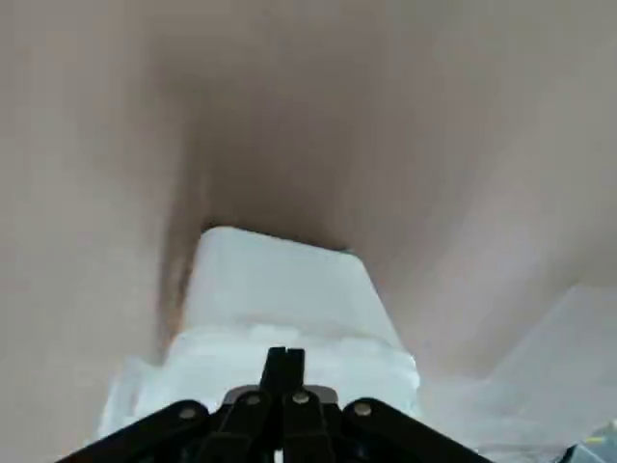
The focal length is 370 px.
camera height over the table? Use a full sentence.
The camera is 23 centimetres above the table.
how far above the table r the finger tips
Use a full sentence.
To bring its tips level with the table, the hand must descend 14 centimetres.
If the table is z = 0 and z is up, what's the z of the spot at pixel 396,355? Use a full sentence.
The spot at pixel 396,355 is 10 centimetres above the table.
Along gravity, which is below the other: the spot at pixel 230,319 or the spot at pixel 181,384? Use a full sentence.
Of the spot at pixel 230,319 and the spot at pixel 181,384, the spot at pixel 230,319 is lower.
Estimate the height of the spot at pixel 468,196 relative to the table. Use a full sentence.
Measured up from the table, the spot at pixel 468,196 is at 0 centimetres.
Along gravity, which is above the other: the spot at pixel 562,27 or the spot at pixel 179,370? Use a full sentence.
The one that's higher is the spot at pixel 179,370.
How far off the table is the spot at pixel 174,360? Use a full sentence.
Measured up from the table, the spot at pixel 174,360 is at 11 centimetres.
